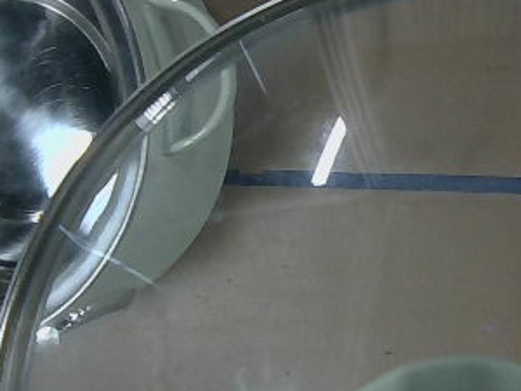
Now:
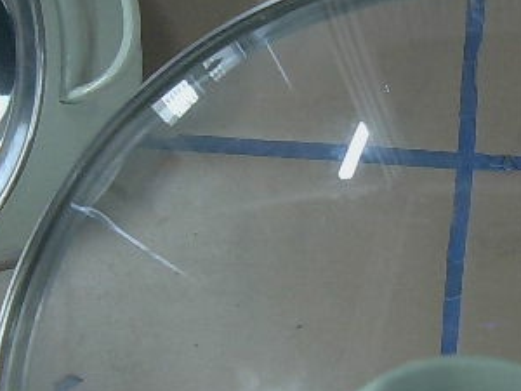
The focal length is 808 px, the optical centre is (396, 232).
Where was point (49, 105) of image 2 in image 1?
[154, 157]
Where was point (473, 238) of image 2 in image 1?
out of view
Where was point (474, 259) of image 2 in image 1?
out of view
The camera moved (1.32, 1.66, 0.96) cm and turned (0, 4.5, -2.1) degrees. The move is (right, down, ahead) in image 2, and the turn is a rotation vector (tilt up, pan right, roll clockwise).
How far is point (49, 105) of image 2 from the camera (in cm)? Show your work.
Match in image 1: (154, 157)
Lens distortion: small
Corrected for the turn = (154, 157) rotated by (0, -4.5, 2.1) degrees = (86, 145)
Parallax in y = 145 - 105 = 40 px
Pixels from centre = 145 - 232 = -87 px
Depth = (focal length · move down - pixels from centre · move ahead) / parallax = (808 · 1.66 - (-87) · 0.96) / 40 = (1341.28 - (-83.52)) / 40 = 1424.8 / 40 = 35.6 cm
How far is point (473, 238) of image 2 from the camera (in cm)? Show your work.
Match in image 1: out of view, so can't triangulate
Estimated depth ≈ 47.7 cm
